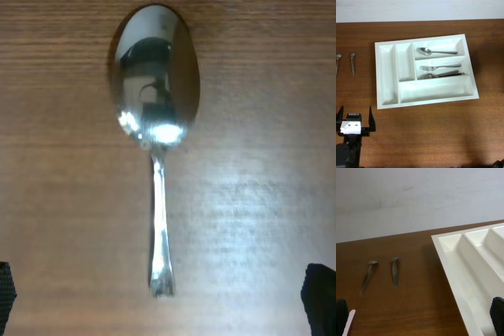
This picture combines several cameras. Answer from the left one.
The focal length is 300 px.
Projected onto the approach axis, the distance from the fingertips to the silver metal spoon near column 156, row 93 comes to 3.0 in.
